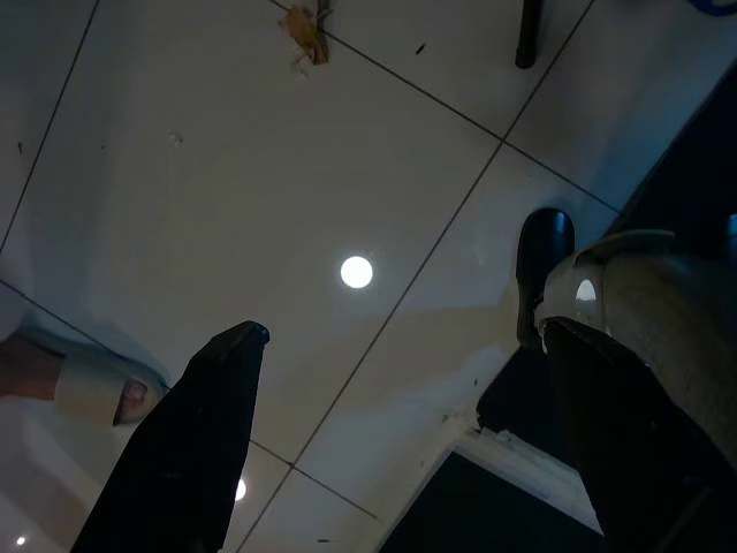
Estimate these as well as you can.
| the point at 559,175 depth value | 60 cm |
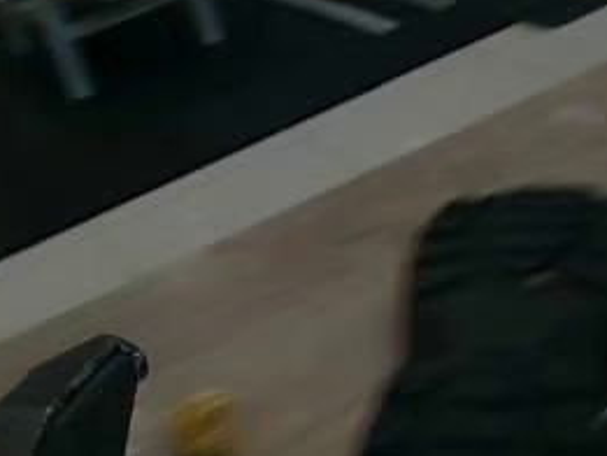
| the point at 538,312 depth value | 34 cm |
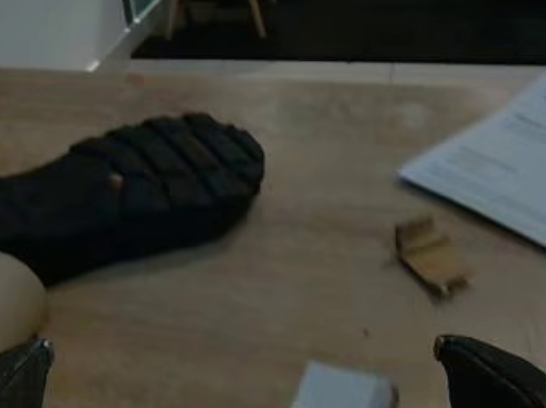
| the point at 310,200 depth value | 38 cm |
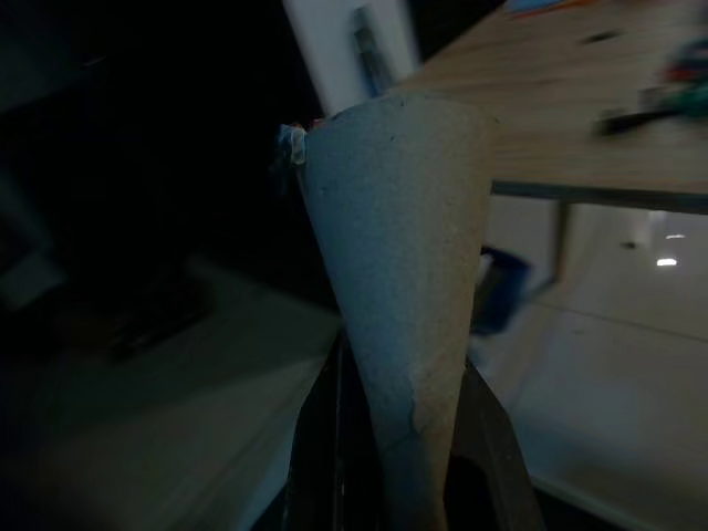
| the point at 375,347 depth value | 7 cm |
